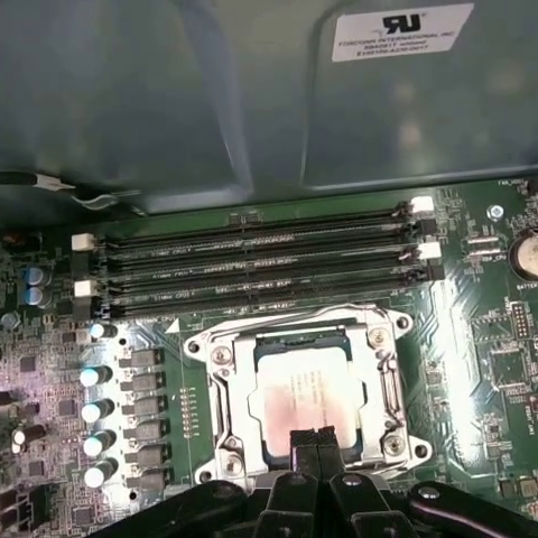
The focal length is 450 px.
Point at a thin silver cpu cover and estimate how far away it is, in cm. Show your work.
Pixel: (376, 387)
Endpoints: (210, 404), (401, 383)
Apparent size = √((401 − 210)² + (404 − 383)²) = 192 px
Physical size ≈ 8.3 cm
Distance from the camera = focal length × physical size ÷ apparent size = 450 × 8.3 ÷ 192 = 19.5 cm
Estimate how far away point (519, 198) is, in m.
0.212
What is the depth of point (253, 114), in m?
0.134
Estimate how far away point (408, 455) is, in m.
0.189
